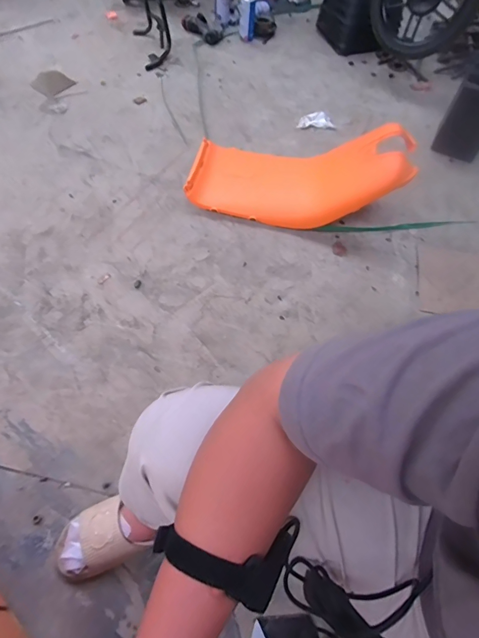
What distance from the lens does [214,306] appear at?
1081 mm

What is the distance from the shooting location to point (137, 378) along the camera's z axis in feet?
3.179

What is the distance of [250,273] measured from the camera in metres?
1.152

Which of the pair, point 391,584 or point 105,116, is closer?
point 391,584

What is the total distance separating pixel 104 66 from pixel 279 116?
2.625 ft

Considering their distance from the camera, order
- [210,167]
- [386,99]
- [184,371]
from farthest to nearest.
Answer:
1. [386,99]
2. [210,167]
3. [184,371]

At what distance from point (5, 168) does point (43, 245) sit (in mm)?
399

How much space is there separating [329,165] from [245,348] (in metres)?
0.618

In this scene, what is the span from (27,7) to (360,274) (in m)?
2.202

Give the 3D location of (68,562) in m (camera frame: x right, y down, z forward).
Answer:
(-0.324, 0.461, 0.724)

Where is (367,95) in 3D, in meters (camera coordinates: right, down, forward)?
(0.596, -1.044, 1.787)

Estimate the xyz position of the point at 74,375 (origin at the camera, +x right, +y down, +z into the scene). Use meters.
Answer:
(-0.414, 0.141, 0.961)

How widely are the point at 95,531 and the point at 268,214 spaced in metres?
0.972

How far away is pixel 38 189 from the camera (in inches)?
49.76

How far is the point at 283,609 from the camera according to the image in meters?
0.743

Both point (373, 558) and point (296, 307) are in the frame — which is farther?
point (296, 307)

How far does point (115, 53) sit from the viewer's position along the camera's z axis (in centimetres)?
173.4

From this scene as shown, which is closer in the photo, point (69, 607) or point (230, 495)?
point (230, 495)

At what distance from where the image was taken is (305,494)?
0.388 metres

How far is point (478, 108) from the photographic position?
146.7 centimetres

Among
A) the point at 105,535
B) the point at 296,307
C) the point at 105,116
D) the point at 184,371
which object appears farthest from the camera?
the point at 105,116

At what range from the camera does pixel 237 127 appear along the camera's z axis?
1.539m

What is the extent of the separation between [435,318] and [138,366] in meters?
0.837
